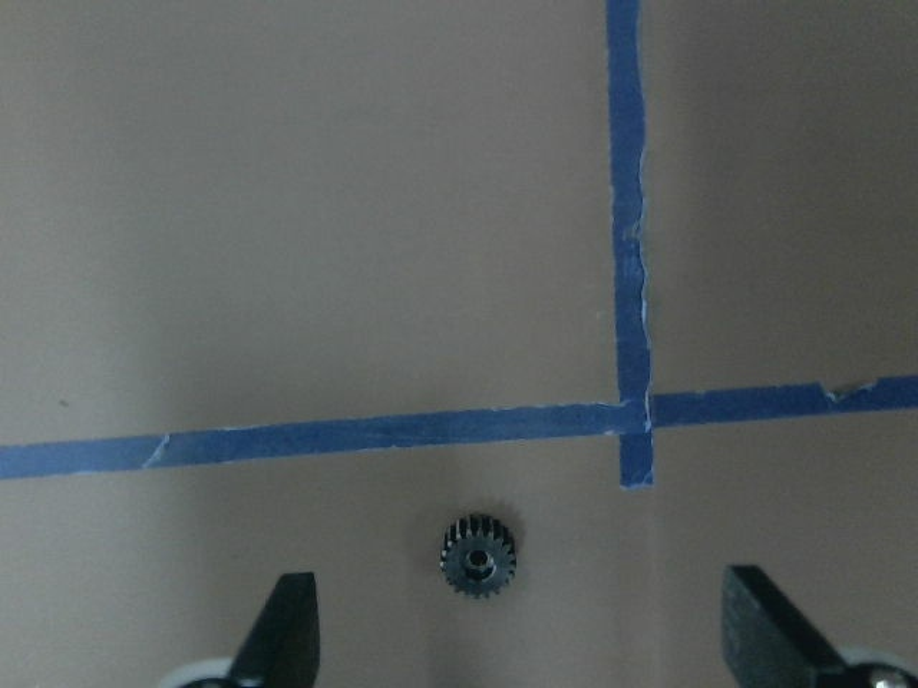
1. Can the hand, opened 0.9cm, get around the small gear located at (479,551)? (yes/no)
no
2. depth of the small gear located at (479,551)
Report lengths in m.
approximately 0.195m
